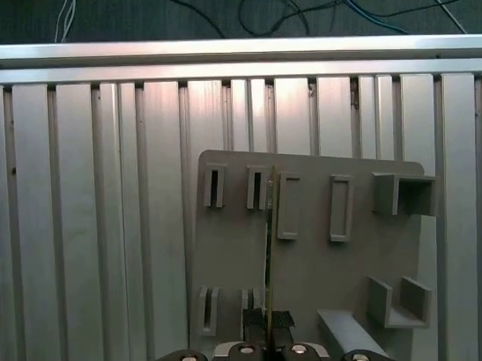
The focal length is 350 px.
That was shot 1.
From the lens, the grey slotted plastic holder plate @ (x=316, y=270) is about 316 mm away.
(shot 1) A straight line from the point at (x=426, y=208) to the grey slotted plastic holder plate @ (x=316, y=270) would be 107 mm long.
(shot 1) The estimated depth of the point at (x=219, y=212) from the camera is 314 mm.
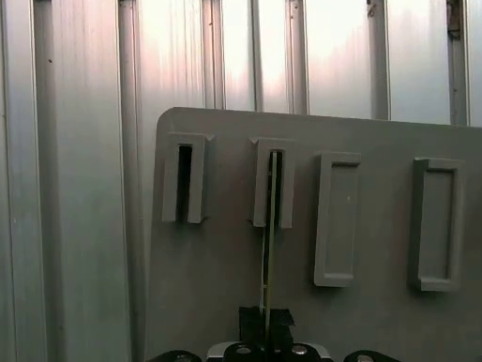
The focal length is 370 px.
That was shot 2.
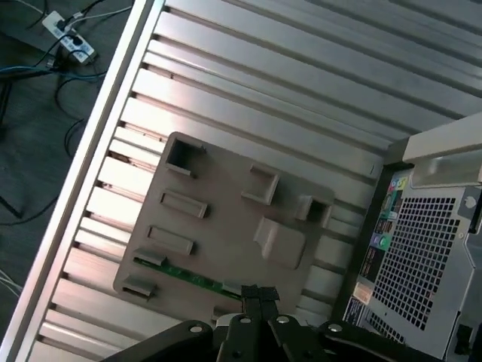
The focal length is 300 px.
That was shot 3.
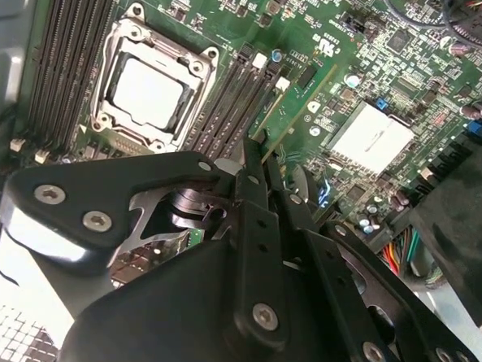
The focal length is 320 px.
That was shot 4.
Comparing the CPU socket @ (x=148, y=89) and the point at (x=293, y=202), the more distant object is the CPU socket @ (x=148, y=89).
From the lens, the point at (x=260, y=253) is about 83 mm away.
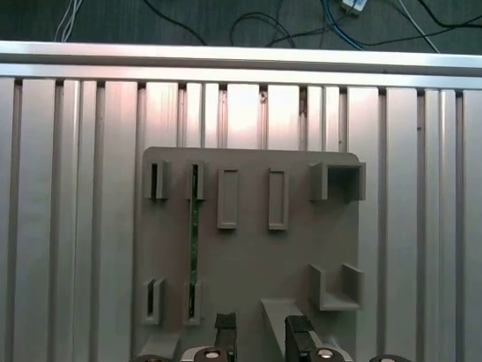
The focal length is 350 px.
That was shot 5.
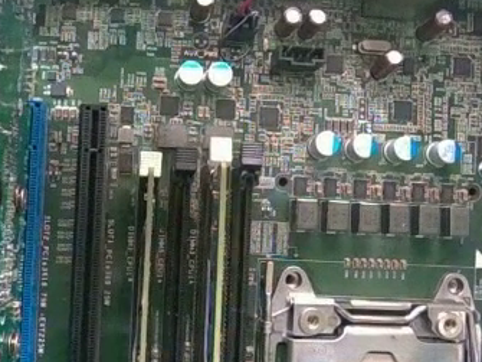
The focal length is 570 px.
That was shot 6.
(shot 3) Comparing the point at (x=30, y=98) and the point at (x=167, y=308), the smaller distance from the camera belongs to the point at (x=167, y=308).
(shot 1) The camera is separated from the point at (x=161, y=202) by 321 mm.
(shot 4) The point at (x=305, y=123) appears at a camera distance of 244 mm.
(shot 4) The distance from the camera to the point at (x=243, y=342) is 61 mm.
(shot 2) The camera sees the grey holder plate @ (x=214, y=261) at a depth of 166 mm.
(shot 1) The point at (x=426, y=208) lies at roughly 290 mm from the camera.
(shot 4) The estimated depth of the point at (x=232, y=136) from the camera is 248 mm.
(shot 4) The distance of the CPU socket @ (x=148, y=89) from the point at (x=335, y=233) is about 170 mm.
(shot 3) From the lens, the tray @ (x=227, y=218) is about 362 mm away.
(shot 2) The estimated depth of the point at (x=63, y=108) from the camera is 174 mm.
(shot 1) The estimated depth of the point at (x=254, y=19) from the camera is 1171 mm.
